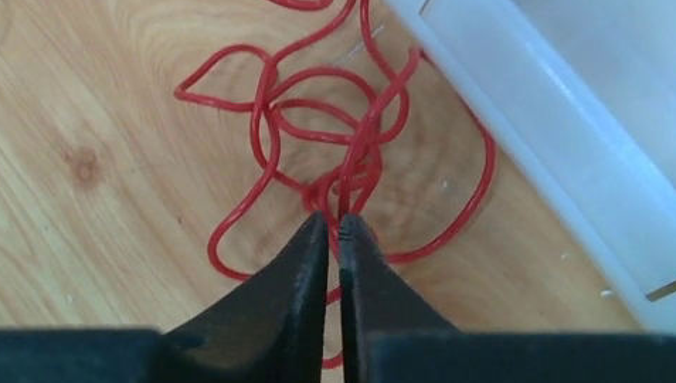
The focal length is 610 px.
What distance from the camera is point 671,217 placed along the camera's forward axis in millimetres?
129

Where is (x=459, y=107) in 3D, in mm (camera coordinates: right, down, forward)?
(38, -26, 187)

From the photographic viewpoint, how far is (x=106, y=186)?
0.21 metres

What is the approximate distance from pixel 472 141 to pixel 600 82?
41 mm

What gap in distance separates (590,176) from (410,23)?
2.43 inches

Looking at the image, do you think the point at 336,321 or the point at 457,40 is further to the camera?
the point at 457,40

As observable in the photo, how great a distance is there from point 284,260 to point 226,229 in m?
0.09

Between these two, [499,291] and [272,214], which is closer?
[499,291]

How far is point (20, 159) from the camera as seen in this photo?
0.736ft

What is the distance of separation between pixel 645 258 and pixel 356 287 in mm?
76

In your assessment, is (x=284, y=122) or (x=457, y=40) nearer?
(x=457, y=40)

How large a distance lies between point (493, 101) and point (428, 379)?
0.13m

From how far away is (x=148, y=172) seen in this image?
211 millimetres

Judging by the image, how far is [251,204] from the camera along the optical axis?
20.0cm

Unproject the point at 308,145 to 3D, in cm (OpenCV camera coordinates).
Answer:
(-0.9, -1.5, 19.8)

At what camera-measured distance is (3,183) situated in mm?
225

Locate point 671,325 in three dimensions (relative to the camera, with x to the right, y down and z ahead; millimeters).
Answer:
(74, 30, 134)

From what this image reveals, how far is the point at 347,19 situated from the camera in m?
0.20

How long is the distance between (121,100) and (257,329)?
16.0 centimetres

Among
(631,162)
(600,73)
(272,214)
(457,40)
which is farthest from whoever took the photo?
(272,214)

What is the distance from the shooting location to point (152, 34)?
0.22 metres

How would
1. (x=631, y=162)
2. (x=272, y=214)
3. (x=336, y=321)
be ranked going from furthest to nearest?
1. (x=272, y=214)
2. (x=631, y=162)
3. (x=336, y=321)

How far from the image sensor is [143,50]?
21.8 centimetres
